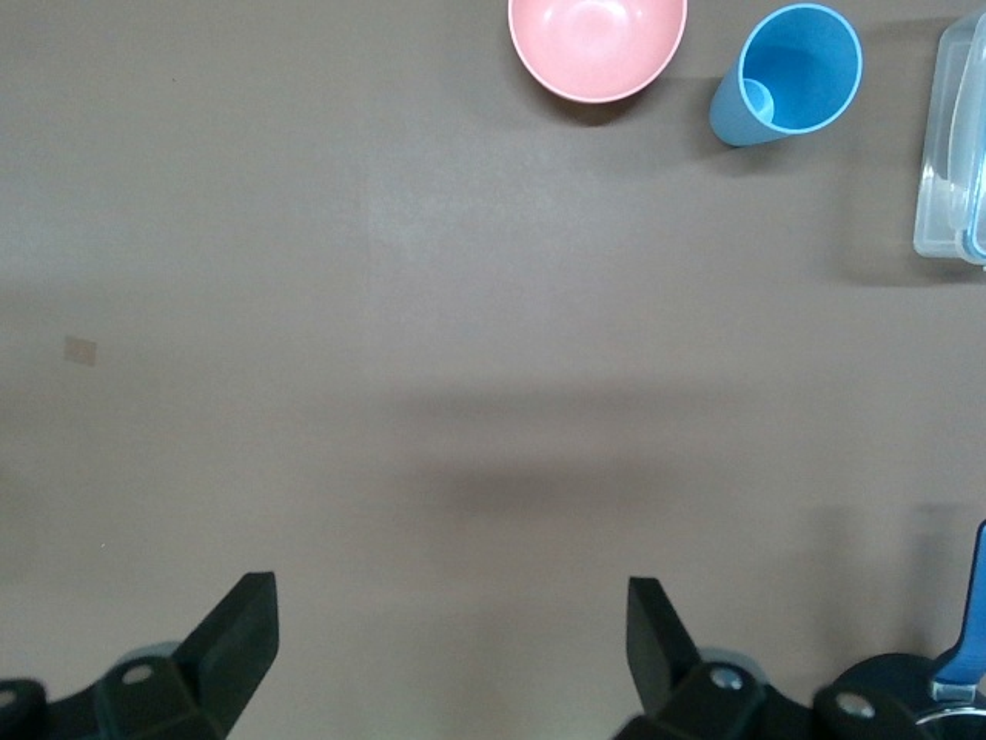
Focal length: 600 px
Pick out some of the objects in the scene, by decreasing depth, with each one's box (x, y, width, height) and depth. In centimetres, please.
pink bowl: [508, 0, 179, 103], 49.0 cm
clear plastic container: [914, 9, 72, 256], 46.5 cm
blue plastic cup: [710, 3, 153, 143], 45.0 cm

